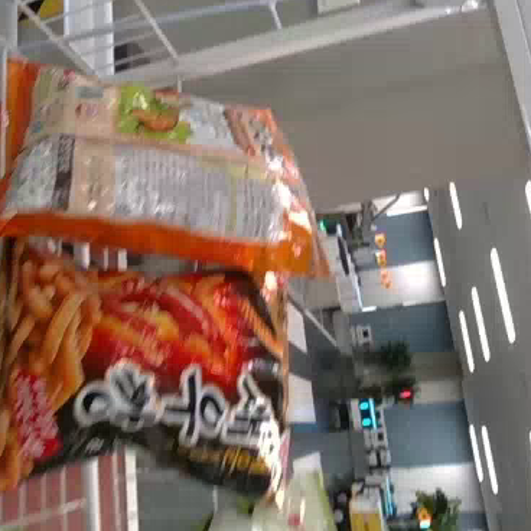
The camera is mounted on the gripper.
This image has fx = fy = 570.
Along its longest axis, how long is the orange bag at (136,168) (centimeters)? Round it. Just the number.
21

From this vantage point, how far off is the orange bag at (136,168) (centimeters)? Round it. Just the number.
36

